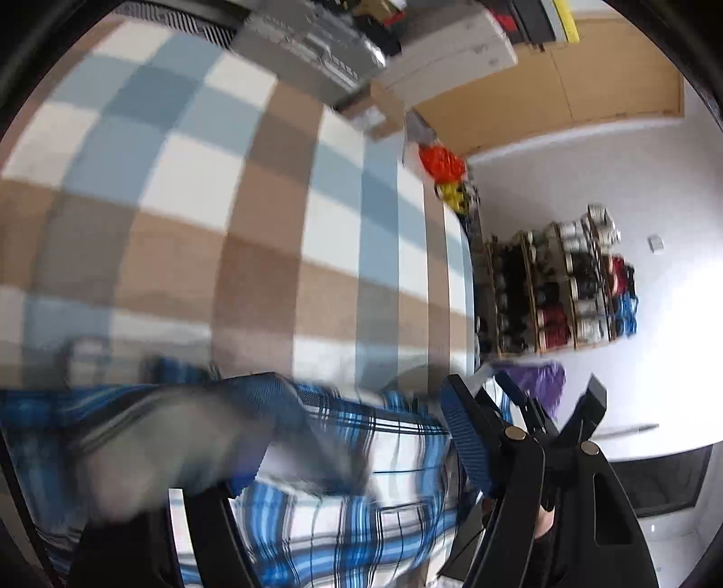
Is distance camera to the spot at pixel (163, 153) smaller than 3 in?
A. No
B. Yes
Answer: A
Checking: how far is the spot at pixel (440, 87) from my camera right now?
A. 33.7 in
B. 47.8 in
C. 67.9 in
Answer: A
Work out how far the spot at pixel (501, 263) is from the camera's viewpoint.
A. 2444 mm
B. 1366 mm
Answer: B
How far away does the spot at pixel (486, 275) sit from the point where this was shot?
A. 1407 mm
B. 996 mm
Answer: A
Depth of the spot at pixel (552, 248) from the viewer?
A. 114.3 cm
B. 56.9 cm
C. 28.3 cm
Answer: A
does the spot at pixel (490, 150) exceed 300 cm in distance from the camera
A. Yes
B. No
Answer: B
